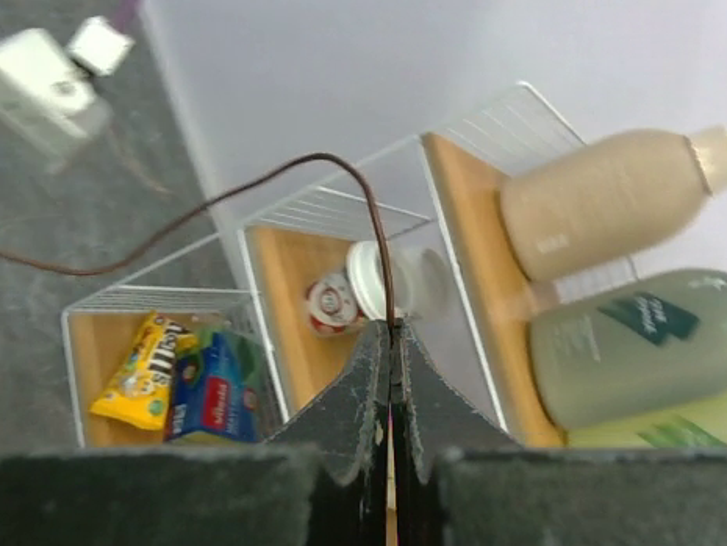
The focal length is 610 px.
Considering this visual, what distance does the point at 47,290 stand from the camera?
602 mm

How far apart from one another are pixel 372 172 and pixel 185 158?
26.1 cm

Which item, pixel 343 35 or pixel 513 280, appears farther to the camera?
pixel 343 35

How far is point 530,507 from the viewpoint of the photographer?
0.116 feet

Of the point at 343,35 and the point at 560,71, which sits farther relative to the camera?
the point at 343,35

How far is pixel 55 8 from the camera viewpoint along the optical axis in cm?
72.8

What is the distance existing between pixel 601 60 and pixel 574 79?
0.102 feet

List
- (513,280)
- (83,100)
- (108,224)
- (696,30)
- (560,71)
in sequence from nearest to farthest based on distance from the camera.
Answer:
(83,100), (513,280), (696,30), (560,71), (108,224)

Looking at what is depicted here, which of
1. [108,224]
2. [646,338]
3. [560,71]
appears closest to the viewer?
[646,338]

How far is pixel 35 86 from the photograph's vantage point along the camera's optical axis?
0.757 feet

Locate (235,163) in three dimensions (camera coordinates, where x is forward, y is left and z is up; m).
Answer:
(0.832, 0.172, 0.148)

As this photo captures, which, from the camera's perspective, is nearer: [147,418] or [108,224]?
[147,418]

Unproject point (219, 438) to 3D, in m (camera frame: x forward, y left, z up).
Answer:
(0.611, 0.141, -0.163)

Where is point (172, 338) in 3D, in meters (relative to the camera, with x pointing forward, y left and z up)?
(0.636, 0.194, -0.067)

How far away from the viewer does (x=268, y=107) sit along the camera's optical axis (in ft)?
2.617

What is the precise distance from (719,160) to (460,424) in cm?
39.1

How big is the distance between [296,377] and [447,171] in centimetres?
19.1

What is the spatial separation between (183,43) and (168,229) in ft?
0.946

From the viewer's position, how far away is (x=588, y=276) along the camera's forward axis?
564mm

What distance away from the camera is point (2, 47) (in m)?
0.227

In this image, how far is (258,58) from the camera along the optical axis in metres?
0.795

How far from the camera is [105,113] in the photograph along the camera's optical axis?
0.261 metres
